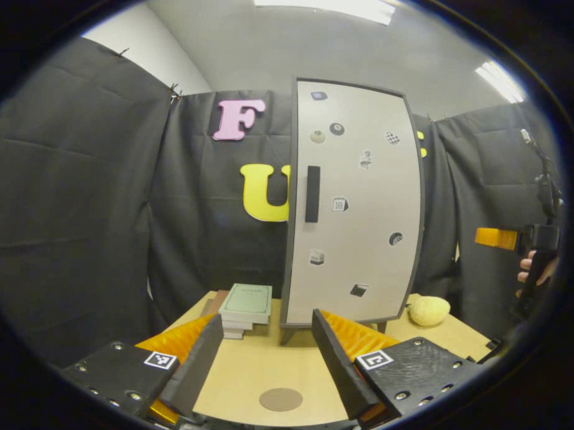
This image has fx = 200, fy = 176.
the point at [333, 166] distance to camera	48 cm.
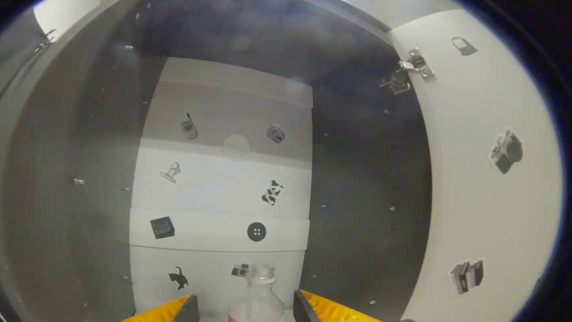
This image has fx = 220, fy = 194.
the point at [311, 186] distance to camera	47 cm.
